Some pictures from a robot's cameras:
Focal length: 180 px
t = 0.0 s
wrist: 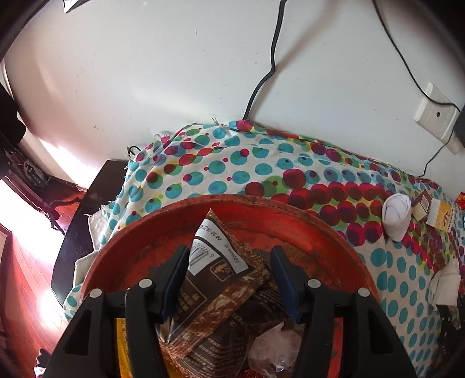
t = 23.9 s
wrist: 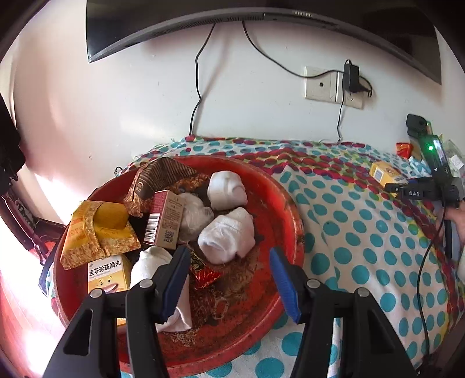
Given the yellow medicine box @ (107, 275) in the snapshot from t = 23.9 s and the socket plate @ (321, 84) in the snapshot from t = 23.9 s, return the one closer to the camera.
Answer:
The yellow medicine box.
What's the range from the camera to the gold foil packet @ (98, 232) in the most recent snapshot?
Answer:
Roughly 15.7 centimetres.
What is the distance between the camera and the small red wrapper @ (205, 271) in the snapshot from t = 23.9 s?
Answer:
Roughly 16.5 centimetres.
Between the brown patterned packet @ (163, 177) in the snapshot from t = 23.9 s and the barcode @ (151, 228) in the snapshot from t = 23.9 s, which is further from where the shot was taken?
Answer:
The brown patterned packet.
